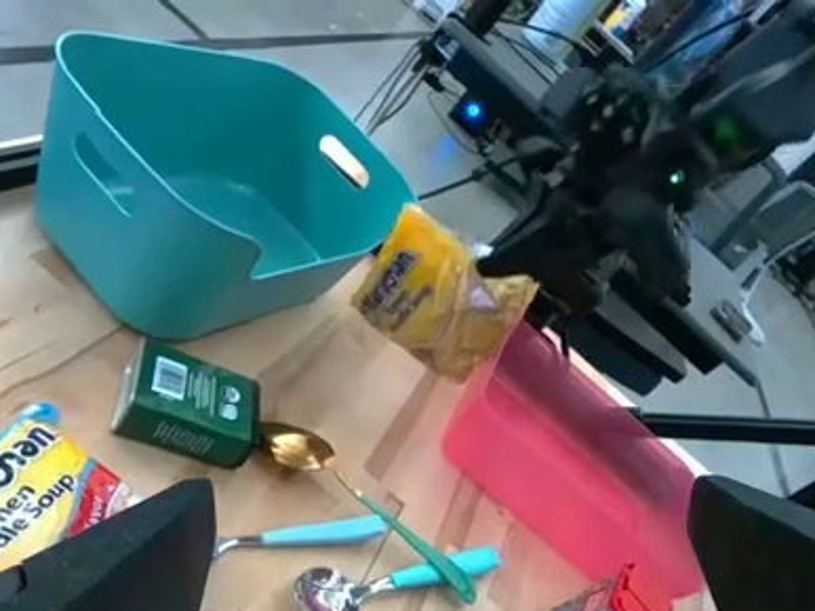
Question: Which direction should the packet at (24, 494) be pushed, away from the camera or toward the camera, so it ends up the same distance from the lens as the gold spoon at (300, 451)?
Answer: away from the camera

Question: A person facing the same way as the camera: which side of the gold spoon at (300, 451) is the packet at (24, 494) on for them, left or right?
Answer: left

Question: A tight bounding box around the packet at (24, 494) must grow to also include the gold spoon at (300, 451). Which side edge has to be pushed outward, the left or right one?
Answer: right

